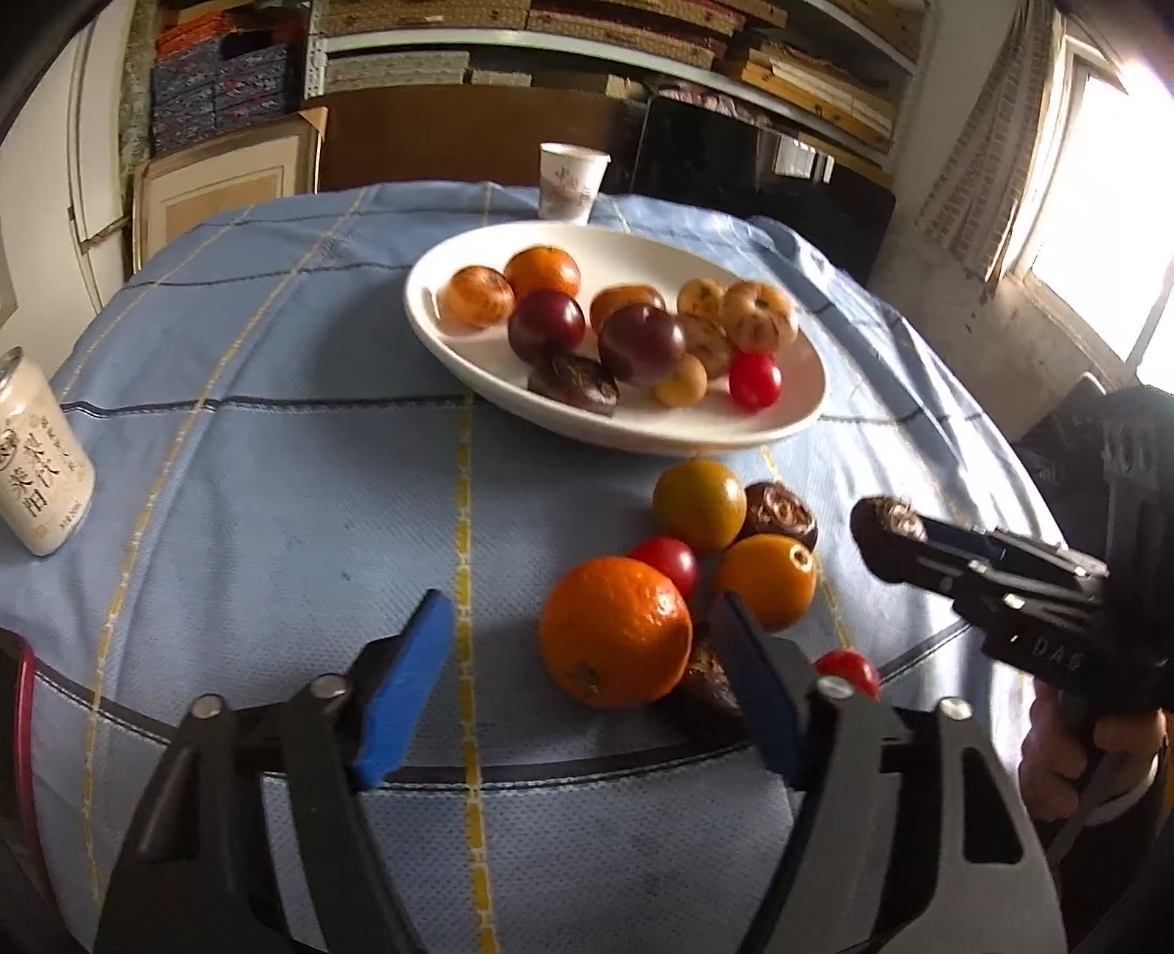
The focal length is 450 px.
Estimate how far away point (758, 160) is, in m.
0.994
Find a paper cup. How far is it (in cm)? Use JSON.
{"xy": [572, 170], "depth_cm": 36.9}
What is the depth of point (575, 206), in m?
0.405
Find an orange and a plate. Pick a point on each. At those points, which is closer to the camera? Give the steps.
Orange: at (613, 624), depth ≈ 11.4 cm
Plate: at (609, 256), depth ≈ 33.2 cm
Compare the depths: 11.4 < 33.2
Answer: orange
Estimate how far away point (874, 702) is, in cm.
6.4
